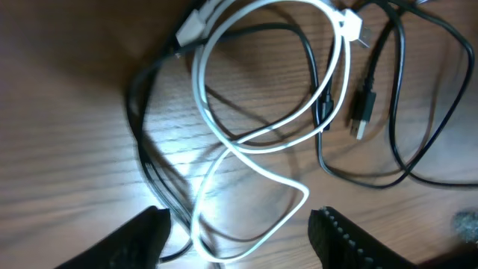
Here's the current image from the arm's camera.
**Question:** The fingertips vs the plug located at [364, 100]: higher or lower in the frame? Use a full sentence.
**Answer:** The fingertips are lower in the frame.

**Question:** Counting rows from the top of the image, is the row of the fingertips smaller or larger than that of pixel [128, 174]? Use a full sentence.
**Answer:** The row number is larger for the fingertips.

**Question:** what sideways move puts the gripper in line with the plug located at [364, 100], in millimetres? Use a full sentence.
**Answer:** With respect to the gripper tips, the lateral displacement of the plug located at [364, 100] is 88 millimetres right.

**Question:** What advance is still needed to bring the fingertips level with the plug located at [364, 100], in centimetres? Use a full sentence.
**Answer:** Counting only the direction the gripper points, the plug located at [364, 100] is ahead of the jaw tips by 9.5 centimetres.

